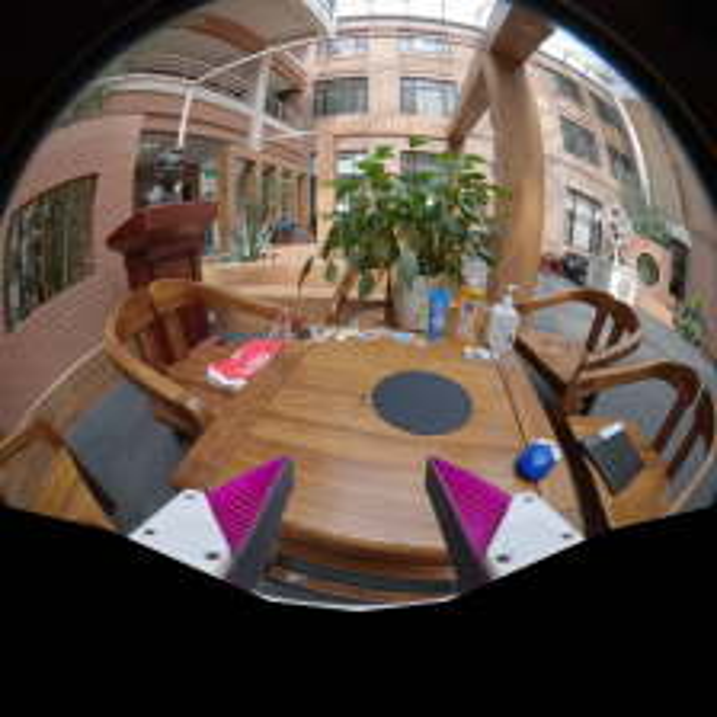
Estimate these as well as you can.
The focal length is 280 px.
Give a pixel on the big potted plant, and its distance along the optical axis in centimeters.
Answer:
x=408, y=219, 105.6 centimeters
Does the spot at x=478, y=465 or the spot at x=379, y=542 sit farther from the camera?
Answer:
the spot at x=478, y=465
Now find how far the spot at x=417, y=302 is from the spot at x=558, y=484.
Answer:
about 97.1 centimeters
